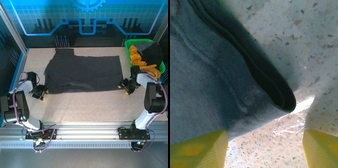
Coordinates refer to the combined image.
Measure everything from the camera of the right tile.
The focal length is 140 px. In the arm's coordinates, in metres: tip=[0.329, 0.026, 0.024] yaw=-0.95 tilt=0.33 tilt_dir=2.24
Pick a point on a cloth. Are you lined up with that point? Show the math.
Cloth: at (196, 70)
Going straight down, the gripper lands at: (271, 122)
Gap right in the picture: about -0.054 m
Gap up in the picture: about 0.040 m
Picture right, in the arm's axes = (cos(yaw), sin(yaw)) = (cos(-0.95), sin(-0.95)) = (0.582, -0.813)
Picture up, in the arm's axes = (-sin(yaw), cos(yaw)) = (0.813, 0.582)
Move = gap right * picture right + gap up * picture up = -0.054 * (0.582, -0.813) + 0.040 * (0.813, 0.582) = (0.001, 0.067) m
Target = tip + move = (0.329, 0.026) + (0.001, 0.067) = (0.330, 0.093) m
Length of the move = sqrt(0.001^2 + 0.067^2) = 0.067 m
Lined up (within 0.02 m)? 0.067 >= 0.02, so no
